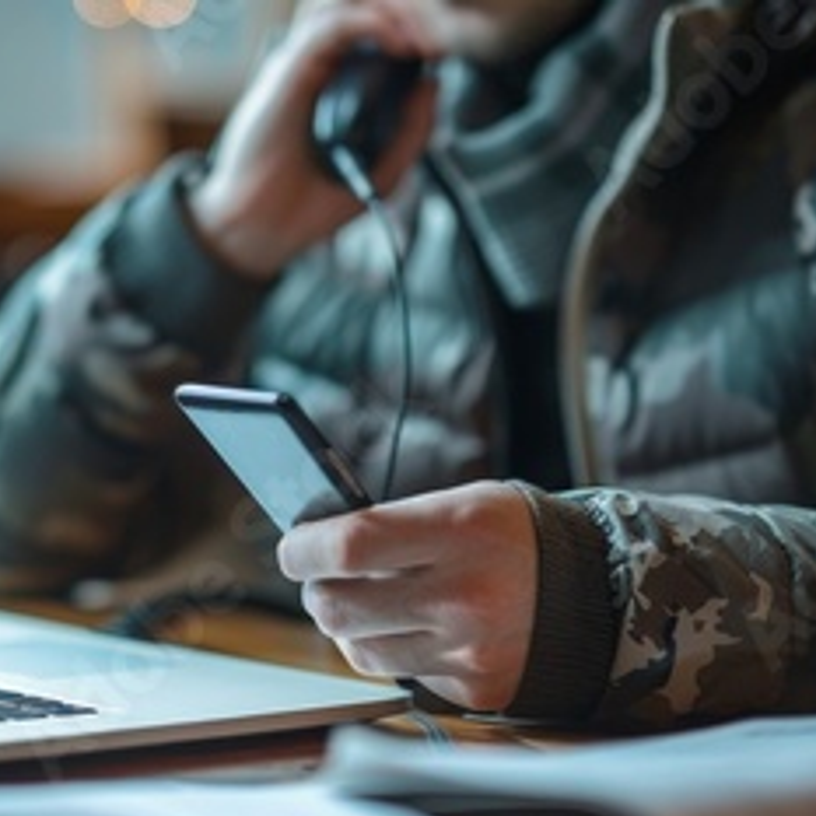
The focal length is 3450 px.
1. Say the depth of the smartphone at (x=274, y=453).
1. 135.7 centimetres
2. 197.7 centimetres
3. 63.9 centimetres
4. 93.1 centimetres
1
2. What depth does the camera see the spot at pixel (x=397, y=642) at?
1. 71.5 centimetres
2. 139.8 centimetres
2
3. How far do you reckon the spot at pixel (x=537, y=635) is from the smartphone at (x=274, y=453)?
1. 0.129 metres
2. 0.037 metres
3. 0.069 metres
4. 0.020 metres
1
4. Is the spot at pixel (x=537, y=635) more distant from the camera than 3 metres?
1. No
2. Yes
1
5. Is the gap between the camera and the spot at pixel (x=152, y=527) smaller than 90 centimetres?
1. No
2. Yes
1
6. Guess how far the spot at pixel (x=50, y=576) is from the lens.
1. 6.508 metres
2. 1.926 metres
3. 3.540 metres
2
